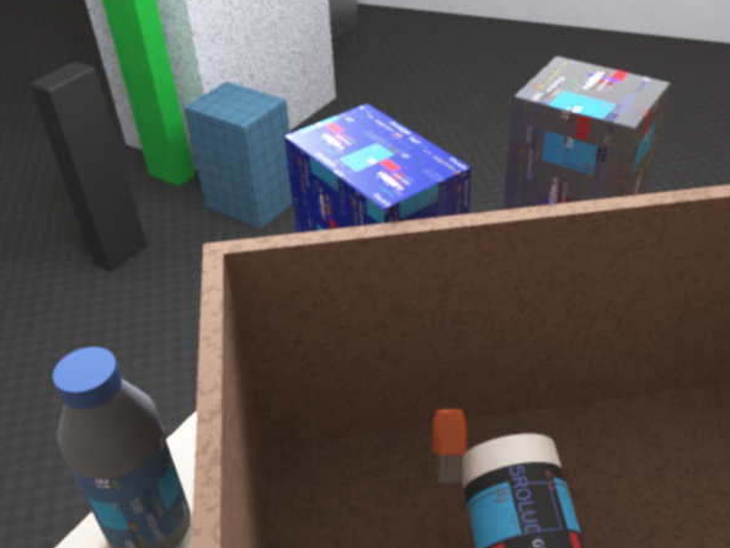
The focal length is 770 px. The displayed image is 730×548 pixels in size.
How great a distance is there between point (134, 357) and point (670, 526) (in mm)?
1623

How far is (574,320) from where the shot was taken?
47.5 centimetres

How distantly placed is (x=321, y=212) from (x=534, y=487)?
0.213 metres

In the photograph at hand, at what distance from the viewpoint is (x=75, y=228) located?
231.3 centimetres

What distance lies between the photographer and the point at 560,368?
0.503 metres

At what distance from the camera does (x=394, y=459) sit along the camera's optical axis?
1.646ft

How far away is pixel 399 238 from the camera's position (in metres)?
0.414

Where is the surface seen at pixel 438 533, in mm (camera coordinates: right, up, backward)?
(44, -156, -460)

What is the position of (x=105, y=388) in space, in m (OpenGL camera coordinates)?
(-0.128, -0.056, -0.382)

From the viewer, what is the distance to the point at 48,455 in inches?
66.36

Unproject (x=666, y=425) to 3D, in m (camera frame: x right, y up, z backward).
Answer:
(0.204, -0.102, -0.512)

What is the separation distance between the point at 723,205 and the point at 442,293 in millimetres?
166

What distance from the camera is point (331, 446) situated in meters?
0.513

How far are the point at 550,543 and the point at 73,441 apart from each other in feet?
0.793

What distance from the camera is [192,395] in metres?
1.795

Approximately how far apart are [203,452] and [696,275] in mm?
316

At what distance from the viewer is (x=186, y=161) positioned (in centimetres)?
244.6
